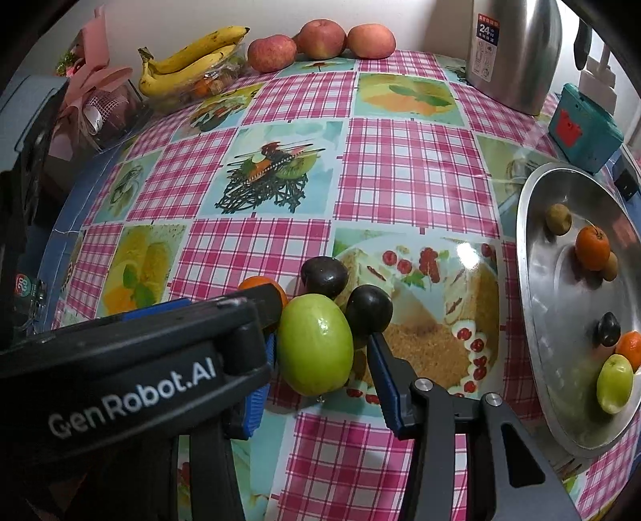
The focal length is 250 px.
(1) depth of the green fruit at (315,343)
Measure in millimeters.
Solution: 102 millimeters
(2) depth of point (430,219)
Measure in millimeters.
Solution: 149 millimeters
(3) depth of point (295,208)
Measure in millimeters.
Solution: 171 millimeters
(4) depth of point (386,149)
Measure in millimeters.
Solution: 176 millimeters
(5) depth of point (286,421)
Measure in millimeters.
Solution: 123 millimeters
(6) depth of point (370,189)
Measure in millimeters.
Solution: 166 millimeters
